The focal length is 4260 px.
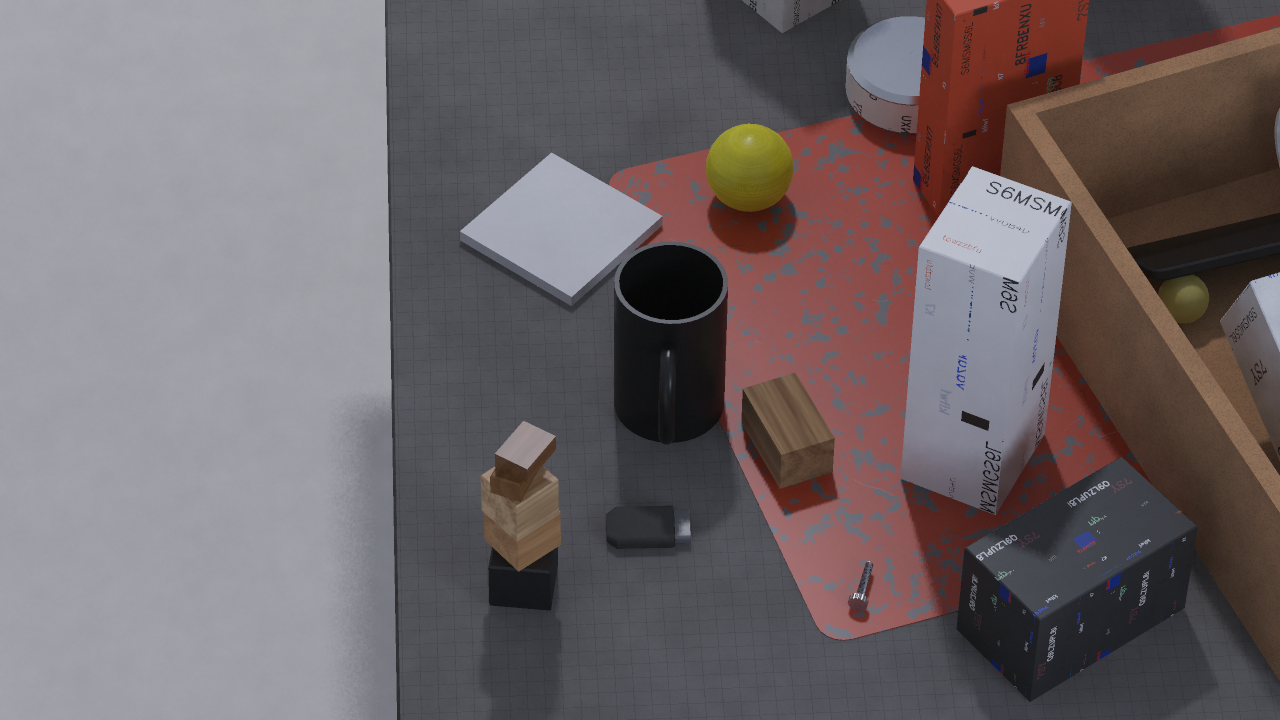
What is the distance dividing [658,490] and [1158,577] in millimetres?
315

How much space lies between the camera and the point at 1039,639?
2449 millimetres

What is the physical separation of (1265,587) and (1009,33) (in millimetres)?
404

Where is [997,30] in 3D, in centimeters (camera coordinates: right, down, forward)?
(22.3, -20.6, 265.6)

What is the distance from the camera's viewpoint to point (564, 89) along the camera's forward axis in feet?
9.322

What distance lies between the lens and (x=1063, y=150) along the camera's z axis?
2.692 m

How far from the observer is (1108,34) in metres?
2.881

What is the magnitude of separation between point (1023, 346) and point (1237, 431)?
0.134 metres

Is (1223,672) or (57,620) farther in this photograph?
(57,620)

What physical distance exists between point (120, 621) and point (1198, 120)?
47.07 inches

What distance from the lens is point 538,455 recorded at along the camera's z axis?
2.448 meters

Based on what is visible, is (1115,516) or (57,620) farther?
(57,620)

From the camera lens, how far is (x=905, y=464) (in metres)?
2.596

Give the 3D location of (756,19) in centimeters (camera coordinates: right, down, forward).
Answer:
(7.9, -23.1, 288.9)

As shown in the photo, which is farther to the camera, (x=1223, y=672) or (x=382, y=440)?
(x=382, y=440)

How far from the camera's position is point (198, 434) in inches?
144.97

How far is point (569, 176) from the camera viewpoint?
2.772 m
